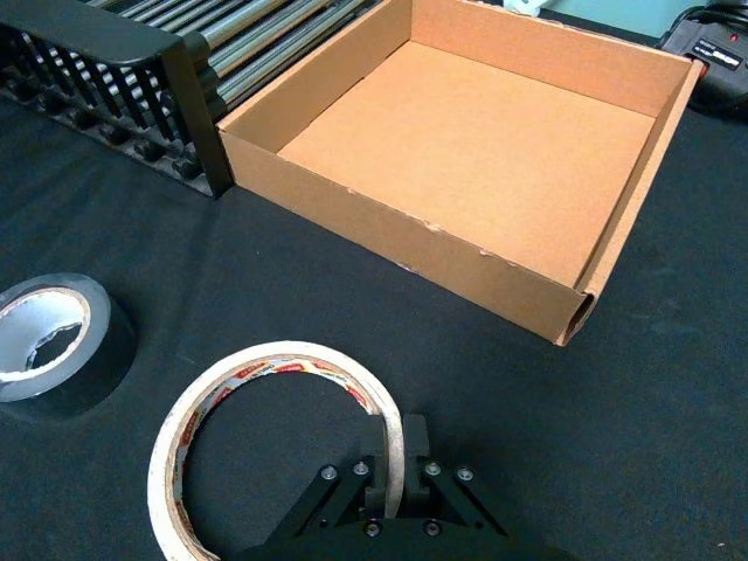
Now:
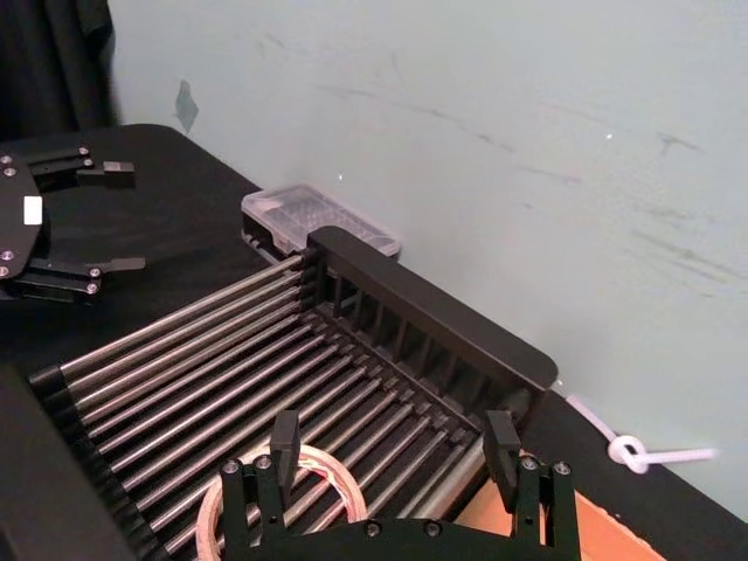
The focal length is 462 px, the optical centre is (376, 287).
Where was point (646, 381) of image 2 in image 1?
out of view
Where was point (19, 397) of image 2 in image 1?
out of view
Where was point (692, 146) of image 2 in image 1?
out of view
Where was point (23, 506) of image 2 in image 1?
out of view
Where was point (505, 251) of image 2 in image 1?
out of view
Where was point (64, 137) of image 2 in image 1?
out of view
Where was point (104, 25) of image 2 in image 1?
out of view
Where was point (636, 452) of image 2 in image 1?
[528, 0]
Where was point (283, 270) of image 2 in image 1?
out of view
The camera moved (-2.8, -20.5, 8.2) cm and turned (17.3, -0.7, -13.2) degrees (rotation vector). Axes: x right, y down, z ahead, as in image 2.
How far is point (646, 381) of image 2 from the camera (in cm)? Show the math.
Same point in image 1: out of view, so can't triangulate
Estimated depth ≈ 33.1 cm
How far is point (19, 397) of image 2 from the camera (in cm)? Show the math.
Same point in image 1: out of view, so can't triangulate
Estimated depth ≈ 22.5 cm
